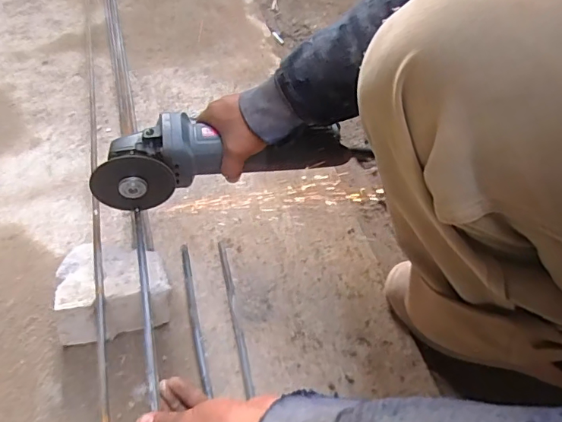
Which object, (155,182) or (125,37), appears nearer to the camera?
(155,182)

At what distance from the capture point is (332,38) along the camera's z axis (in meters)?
0.44

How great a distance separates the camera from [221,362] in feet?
1.71

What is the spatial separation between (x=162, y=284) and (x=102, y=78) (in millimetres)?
470

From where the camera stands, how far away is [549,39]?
10.09 inches

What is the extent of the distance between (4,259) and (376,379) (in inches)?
17.11

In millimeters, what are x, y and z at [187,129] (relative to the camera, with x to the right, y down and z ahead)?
(-102, -89, 507)

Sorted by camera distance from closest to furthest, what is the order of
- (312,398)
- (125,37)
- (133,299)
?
1. (312,398)
2. (133,299)
3. (125,37)

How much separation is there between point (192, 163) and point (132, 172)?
0.07m

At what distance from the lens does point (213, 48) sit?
2.920ft

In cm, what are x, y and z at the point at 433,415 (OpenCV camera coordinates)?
(8.1, 10.9, 28.7)

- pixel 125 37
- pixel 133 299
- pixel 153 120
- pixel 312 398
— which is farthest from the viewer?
pixel 125 37

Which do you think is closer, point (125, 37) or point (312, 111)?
point (312, 111)

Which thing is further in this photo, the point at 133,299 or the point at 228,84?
the point at 228,84

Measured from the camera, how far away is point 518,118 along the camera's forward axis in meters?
0.26

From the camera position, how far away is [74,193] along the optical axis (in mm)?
621

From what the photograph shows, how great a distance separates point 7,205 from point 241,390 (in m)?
0.37

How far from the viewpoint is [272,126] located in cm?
48.0

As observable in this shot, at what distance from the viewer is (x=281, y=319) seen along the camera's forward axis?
55.6 centimetres

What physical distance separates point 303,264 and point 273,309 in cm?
7.6

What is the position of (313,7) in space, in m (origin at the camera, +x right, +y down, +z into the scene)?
(0.071, -0.461, 1.055)

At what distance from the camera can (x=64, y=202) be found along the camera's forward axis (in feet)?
2.00

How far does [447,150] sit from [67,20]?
89.3 cm
